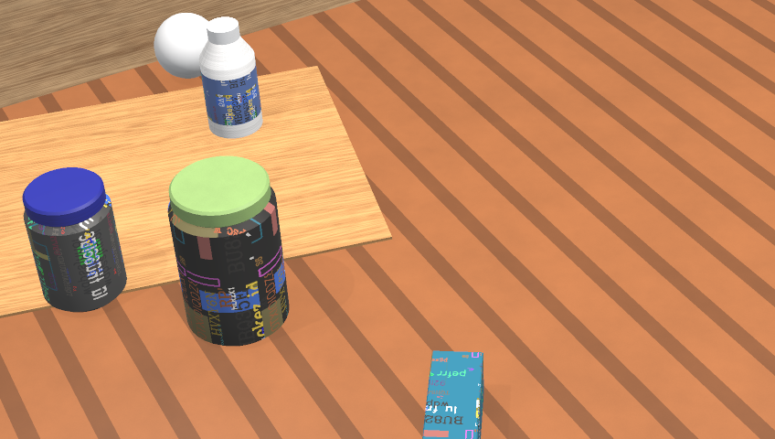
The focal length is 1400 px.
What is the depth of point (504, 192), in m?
1.268
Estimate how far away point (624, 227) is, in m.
1.219
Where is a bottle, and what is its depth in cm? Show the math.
Location: (229, 80)
Edges: (221, 18), (237, 137)
Size in pixels = sqrt((237 - 221)**2 + (137 - 18)**2) = 120 px
Physical size ~ 11.7 cm
Distance = focal length * physical size / size in pixels = 1400 * 11.7 / 120 = 136.5 cm
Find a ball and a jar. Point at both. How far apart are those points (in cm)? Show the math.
Ball: pixel (181, 44), depth ~ 140.3 cm
Jar: pixel (74, 240), depth ~ 110.9 cm
Difference across the image ~ 19.6 cm
Depth difference = 140.3 - 110.9 = 29.4 cm
Total distance = sqrt(difference across the image**2 + depth difference**2) = sqrt(19.6**2 + 29.4**2) = 35.3 cm
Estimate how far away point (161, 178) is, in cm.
130.7
